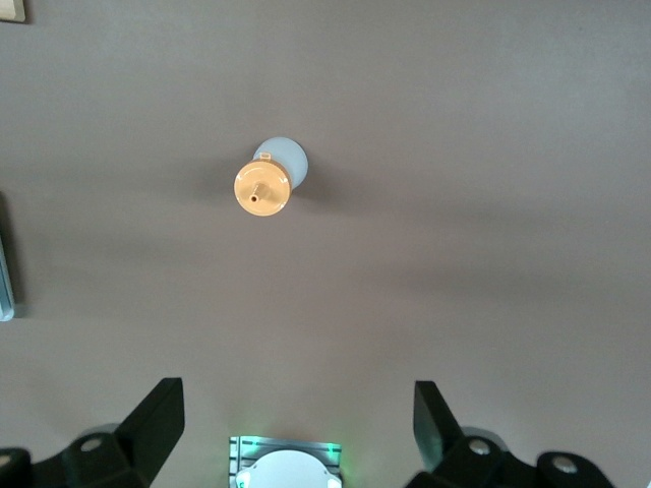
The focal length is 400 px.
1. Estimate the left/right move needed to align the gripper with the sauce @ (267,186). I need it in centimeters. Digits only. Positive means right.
-4.5
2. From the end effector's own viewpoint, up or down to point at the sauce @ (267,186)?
up
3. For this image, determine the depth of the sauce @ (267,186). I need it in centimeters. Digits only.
37.3
